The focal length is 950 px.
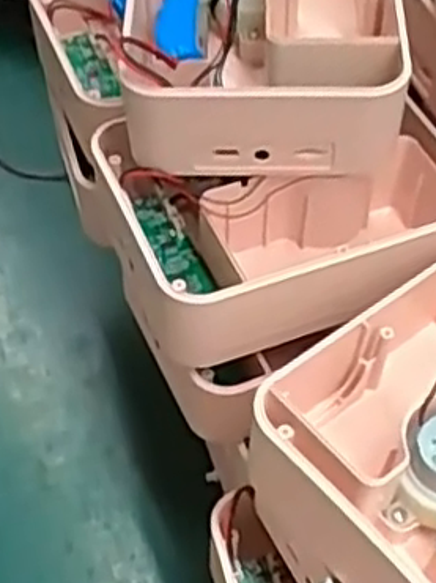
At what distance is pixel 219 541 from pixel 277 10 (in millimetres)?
199

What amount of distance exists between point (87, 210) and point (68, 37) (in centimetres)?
7.6

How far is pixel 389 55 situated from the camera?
33.3 cm

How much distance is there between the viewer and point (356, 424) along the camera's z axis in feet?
1.093

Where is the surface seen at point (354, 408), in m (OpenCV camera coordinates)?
(0.048, 0.041, 0.331)

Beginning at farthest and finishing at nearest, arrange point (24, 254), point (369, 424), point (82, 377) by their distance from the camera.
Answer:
point (24, 254) → point (82, 377) → point (369, 424)

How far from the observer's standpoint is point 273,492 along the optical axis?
316 mm

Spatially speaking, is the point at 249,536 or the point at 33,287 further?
the point at 33,287

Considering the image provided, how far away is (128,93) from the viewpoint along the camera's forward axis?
0.322 meters

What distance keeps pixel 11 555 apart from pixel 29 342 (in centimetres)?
11.8

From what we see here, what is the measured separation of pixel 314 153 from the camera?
1.093 ft

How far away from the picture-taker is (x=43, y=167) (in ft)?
1.903

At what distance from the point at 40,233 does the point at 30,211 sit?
0.063 ft

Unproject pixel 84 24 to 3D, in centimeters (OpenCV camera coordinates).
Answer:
(-5.7, -11.4, 41.4)

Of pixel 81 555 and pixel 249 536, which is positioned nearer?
pixel 249 536

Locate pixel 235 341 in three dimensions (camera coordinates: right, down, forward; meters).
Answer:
(0.006, 0.018, 0.334)

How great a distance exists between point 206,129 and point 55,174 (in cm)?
27.0

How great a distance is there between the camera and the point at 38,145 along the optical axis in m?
0.585

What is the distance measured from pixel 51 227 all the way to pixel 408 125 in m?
0.265

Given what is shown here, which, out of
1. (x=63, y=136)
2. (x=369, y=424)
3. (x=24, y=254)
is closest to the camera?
(x=369, y=424)

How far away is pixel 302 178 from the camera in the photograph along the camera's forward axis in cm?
34.4

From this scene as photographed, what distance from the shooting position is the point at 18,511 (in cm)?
44.9

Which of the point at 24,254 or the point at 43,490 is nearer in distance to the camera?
the point at 43,490
